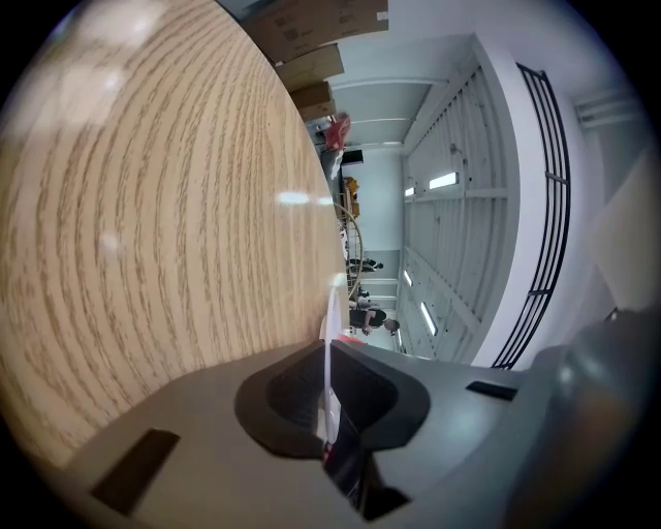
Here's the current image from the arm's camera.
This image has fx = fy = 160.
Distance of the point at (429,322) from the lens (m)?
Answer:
3.176 m.
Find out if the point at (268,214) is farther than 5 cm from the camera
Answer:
Yes.
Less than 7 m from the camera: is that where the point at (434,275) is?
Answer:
Yes.
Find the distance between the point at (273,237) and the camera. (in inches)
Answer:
3.2 in.
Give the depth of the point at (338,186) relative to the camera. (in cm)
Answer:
530.3 cm.
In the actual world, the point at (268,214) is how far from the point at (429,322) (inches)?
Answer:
165.3 in.
